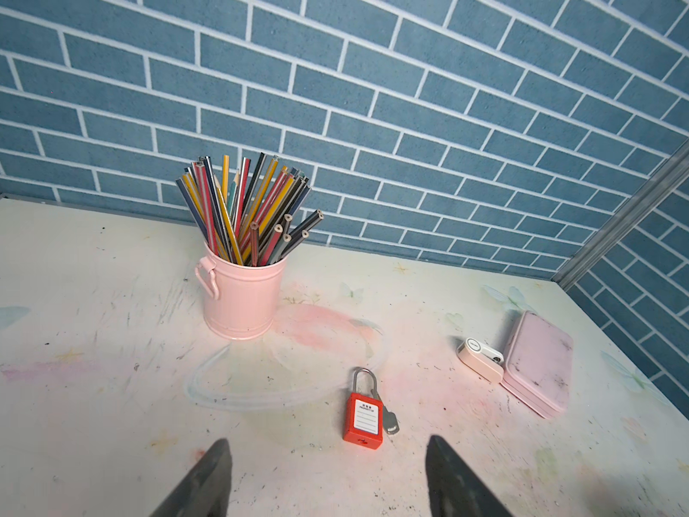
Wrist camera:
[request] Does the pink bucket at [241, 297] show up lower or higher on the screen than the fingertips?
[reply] higher
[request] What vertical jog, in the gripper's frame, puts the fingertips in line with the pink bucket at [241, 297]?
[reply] down: 7.1 centimeters
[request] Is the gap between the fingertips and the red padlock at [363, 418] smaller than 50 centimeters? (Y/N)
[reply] Y
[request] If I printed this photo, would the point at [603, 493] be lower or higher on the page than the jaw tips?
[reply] lower
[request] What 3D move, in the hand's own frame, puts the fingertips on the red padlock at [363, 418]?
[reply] right: 4.4 centimeters; down: 18.0 centimeters; forward: 16.1 centimeters
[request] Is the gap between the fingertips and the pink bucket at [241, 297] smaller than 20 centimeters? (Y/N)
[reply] N
